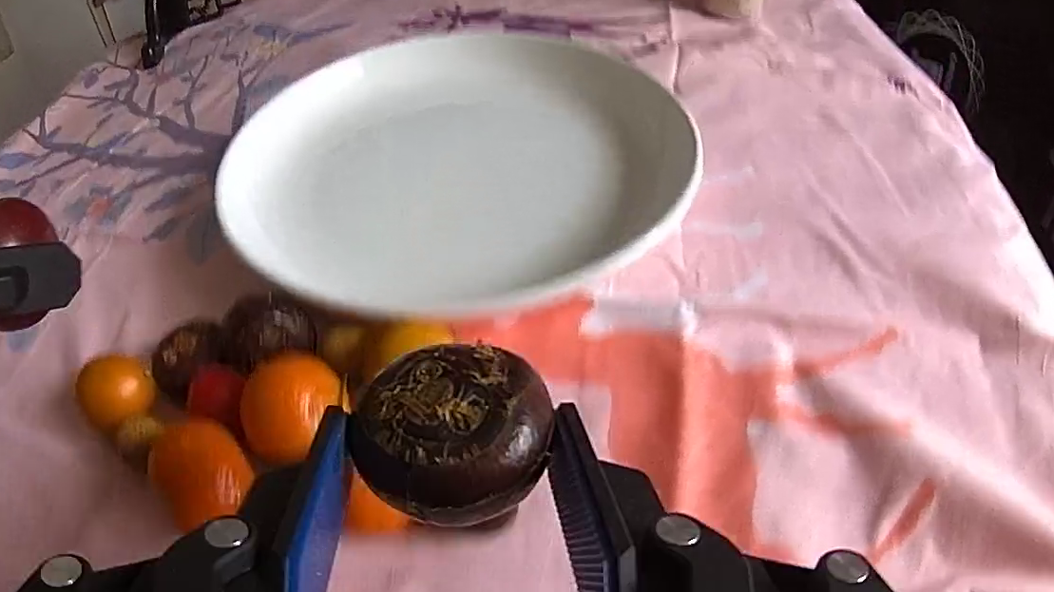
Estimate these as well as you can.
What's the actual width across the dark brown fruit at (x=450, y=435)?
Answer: Close to 0.036 meters.
